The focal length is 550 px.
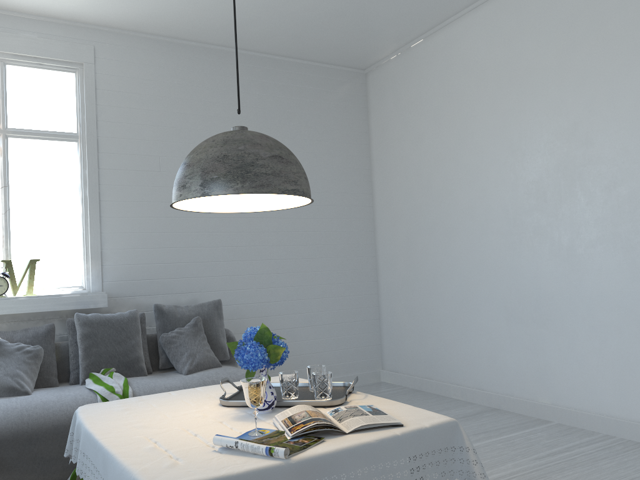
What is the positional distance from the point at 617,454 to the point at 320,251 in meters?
3.46

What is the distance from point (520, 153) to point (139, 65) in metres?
3.61

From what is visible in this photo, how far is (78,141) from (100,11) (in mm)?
1152

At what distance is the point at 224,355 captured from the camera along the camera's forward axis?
4.98 meters

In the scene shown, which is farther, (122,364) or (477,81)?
(477,81)

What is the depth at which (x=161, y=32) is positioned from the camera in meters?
5.32

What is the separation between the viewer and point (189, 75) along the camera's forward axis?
5551mm

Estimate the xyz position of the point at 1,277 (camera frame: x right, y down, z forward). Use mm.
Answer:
(-2540, 221, 4420)

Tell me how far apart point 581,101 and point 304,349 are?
3.56 meters

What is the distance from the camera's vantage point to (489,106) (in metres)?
4.98

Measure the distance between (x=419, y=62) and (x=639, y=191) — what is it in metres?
2.76

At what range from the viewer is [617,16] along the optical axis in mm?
3936

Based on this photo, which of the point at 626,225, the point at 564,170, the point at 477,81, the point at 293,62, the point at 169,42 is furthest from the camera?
the point at 293,62

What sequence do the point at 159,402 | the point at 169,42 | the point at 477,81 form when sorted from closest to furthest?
the point at 159,402 → the point at 477,81 → the point at 169,42

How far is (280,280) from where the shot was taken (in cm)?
591

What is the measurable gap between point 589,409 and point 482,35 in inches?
130

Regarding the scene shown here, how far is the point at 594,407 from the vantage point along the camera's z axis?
4.16 meters

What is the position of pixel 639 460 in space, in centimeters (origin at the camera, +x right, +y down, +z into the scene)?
(202, 133, 350)

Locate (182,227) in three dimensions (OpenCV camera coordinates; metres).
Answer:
(-1.35, -0.22, 5.42)

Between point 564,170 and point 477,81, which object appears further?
point 477,81

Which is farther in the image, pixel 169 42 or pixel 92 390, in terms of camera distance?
pixel 169 42

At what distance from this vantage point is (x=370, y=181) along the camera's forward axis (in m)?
6.59

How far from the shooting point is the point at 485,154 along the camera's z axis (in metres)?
5.03
